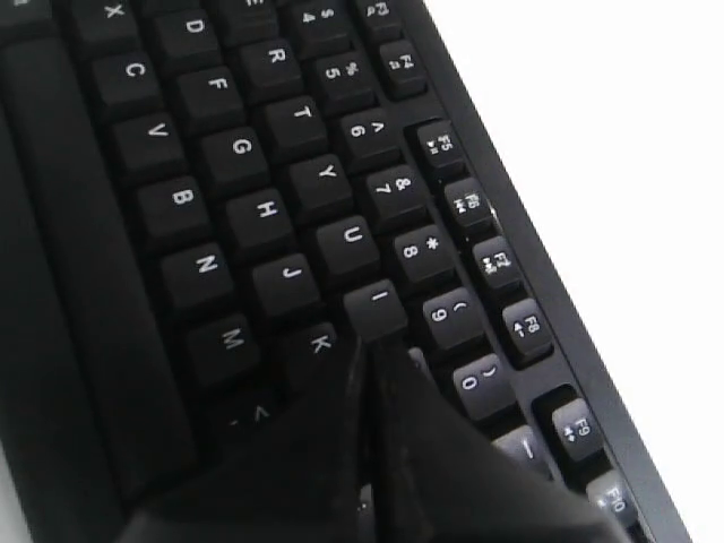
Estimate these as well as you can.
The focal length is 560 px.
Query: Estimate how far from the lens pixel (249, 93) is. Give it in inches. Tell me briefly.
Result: Measured from the camera, pixel (249, 93) is 6.2in away.
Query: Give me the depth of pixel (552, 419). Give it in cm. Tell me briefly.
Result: The z-distance from the camera to pixel (552, 419) is 14.6cm.
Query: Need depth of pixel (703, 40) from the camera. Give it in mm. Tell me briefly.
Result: The distance from the camera to pixel (703, 40) is 246mm.
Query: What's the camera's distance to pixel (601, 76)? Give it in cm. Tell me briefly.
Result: The camera sees pixel (601, 76) at a depth of 22.4cm.
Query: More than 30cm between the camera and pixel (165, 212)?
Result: no
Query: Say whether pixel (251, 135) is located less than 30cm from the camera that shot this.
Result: yes
